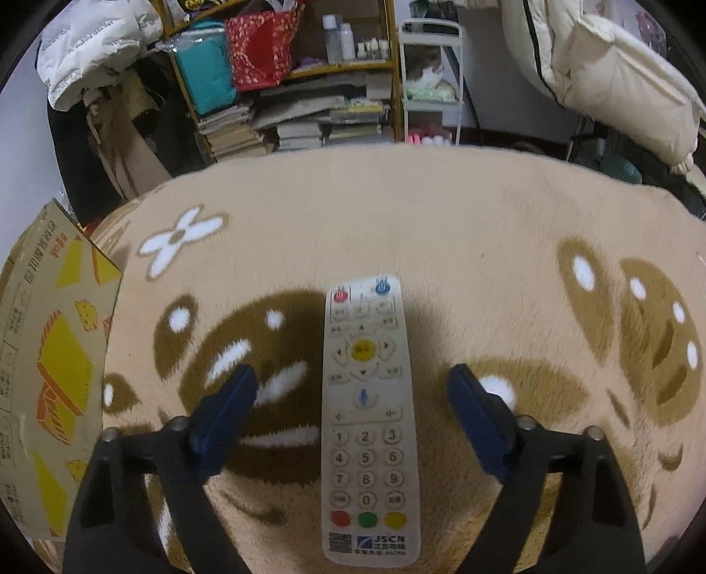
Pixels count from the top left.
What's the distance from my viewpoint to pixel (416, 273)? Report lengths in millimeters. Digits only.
166
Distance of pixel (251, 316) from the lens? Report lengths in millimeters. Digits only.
159
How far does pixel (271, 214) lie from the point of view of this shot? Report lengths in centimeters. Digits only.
21.2
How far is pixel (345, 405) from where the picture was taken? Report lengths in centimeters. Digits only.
11.7
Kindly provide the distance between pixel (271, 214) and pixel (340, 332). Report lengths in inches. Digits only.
5.0
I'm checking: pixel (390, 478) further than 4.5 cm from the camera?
Yes.
